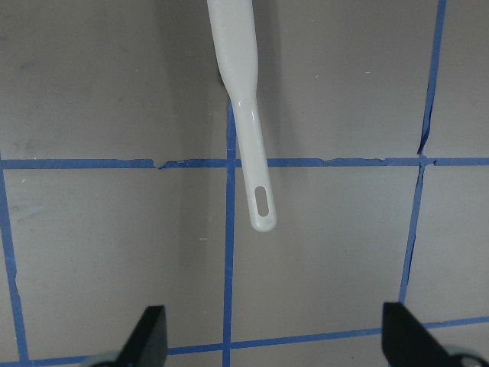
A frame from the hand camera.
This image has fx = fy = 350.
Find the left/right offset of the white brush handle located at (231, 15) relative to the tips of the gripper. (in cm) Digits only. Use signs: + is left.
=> +2.5
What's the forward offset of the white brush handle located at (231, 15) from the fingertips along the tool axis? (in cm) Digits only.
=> 16.4
